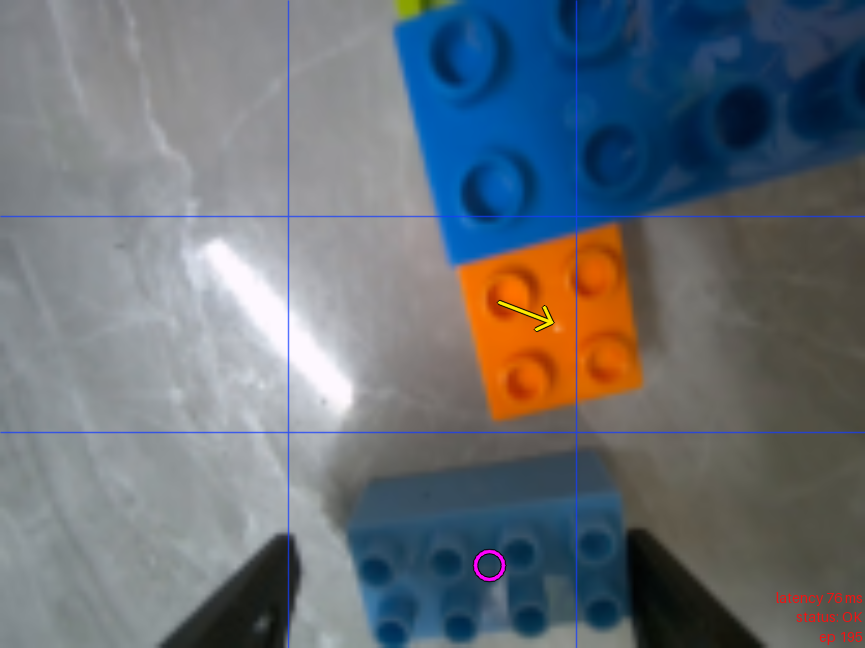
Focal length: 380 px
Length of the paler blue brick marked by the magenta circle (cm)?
~6.1 centimetres
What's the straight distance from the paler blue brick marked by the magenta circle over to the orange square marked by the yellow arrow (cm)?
~5.3 centimetres
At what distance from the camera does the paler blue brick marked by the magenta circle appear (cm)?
~8.7 centimetres
